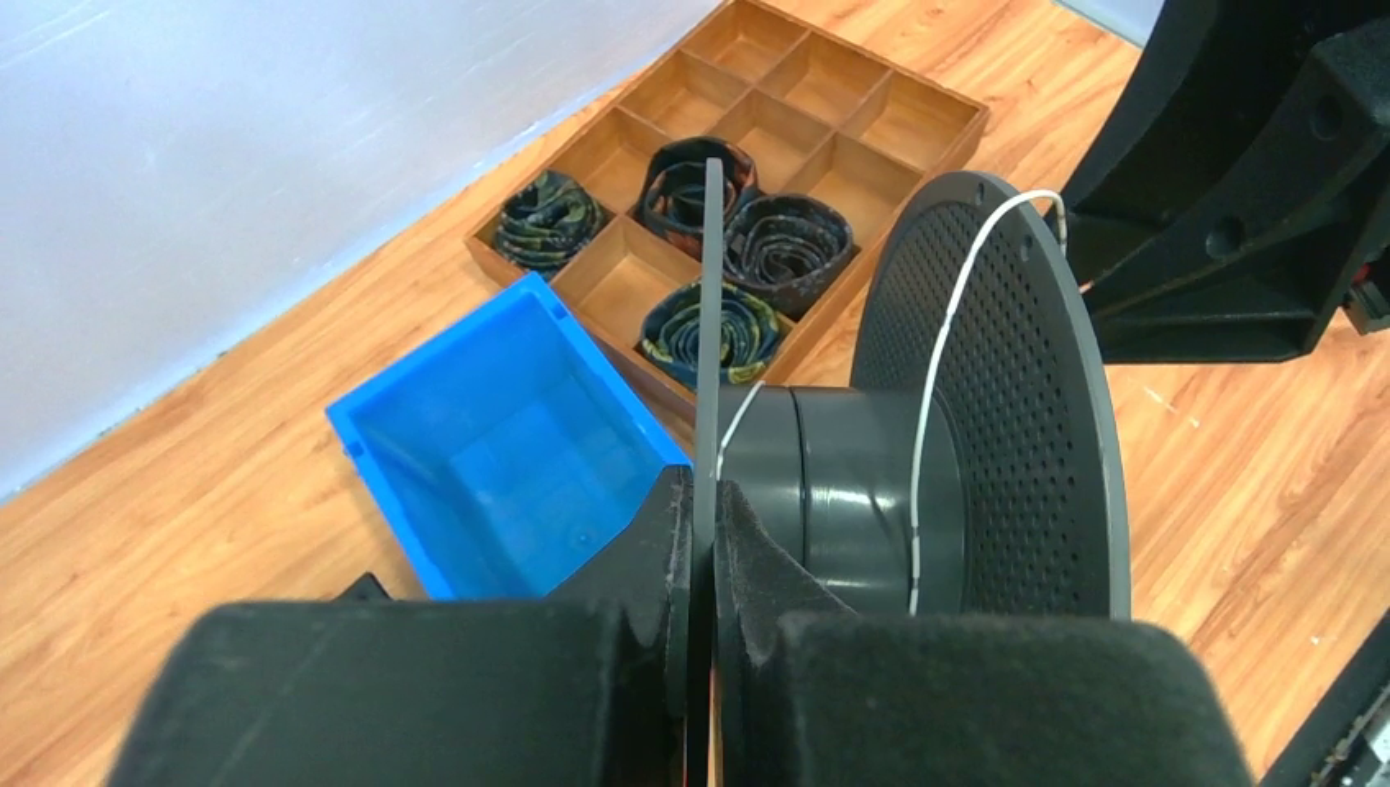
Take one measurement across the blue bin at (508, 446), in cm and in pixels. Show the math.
Real size ≈ 14.8 cm
Edge pixels: (394, 529), (621, 378)
Size in pixels = √((621 - 394)² + (529 - 378)²) = 273 px
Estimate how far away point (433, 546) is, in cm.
39.4
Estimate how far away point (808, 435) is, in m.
0.18
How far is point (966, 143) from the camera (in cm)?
56.4
